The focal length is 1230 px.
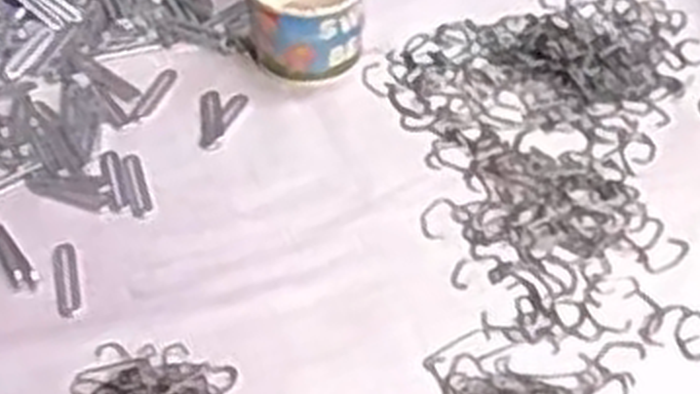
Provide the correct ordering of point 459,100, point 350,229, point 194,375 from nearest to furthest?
point 194,375 → point 350,229 → point 459,100

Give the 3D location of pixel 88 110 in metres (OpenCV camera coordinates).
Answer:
(-0.188, -0.062, 0.875)

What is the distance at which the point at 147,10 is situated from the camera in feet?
3.100

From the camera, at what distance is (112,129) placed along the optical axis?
86.1 cm

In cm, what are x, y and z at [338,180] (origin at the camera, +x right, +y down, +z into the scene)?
(-0.8, -1.1, 83.1)

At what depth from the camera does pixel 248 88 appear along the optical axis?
897 mm

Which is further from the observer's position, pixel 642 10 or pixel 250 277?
pixel 642 10

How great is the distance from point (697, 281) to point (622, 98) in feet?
0.570

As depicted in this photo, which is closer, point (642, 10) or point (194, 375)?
point (194, 375)

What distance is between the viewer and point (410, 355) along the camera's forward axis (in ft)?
2.385

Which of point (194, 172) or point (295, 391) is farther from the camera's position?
point (194, 172)

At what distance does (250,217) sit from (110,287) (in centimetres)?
10.2

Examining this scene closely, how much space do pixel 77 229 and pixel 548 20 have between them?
0.400m

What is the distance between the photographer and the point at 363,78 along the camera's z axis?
90.4 cm

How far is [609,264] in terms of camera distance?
2.559 ft

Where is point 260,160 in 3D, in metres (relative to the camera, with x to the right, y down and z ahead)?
(-0.062, -0.025, 0.845)

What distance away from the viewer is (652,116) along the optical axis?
0.886 m

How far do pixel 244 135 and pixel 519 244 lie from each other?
20.8 cm

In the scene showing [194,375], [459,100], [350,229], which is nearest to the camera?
[194,375]

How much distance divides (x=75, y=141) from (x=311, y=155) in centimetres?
16.5

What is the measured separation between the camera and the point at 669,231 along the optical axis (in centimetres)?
80.1

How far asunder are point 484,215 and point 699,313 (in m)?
0.144

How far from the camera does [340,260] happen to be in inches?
30.96
